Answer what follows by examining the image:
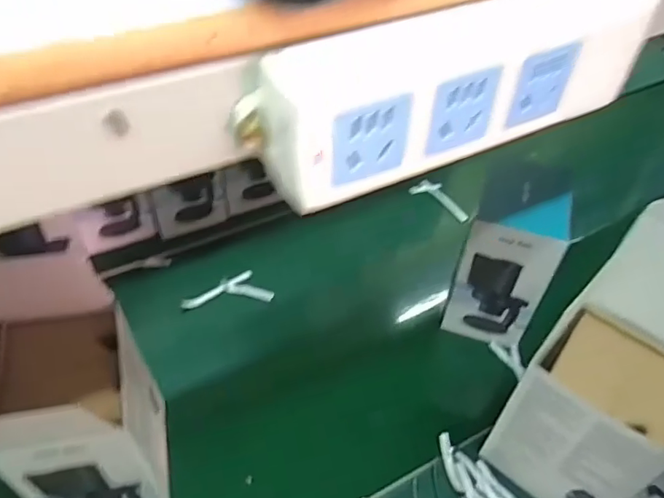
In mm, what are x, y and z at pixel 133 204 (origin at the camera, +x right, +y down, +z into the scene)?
(-321, -71, 903)

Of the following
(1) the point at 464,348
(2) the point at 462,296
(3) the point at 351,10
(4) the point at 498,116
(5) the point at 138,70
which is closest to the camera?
(5) the point at 138,70

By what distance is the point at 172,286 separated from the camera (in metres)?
0.932

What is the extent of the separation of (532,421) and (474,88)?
1.568 ft

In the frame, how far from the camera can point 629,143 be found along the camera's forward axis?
1741 mm

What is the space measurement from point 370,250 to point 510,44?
42.13 inches

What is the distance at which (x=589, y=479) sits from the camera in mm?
573

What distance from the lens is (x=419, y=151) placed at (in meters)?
0.216

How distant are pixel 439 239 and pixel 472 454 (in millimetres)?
594

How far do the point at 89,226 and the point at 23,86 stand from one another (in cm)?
79.0

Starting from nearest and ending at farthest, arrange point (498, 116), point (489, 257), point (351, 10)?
point (351, 10) < point (498, 116) < point (489, 257)

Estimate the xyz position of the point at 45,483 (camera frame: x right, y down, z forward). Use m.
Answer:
(-0.282, 0.232, 0.544)

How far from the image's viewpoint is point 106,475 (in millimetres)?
531

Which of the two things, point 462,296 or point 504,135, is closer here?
point 504,135

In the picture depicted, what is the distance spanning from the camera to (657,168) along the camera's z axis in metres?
1.614

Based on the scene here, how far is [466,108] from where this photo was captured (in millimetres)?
212

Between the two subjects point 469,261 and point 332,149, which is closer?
point 332,149

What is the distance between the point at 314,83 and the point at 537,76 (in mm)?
100

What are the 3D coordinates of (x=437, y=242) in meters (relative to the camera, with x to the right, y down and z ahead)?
(0.236, -0.013, 1.225)

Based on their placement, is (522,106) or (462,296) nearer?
(522,106)

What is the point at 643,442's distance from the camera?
0.487 metres

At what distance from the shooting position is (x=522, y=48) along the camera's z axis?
0.208m

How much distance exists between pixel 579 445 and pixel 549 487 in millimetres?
114
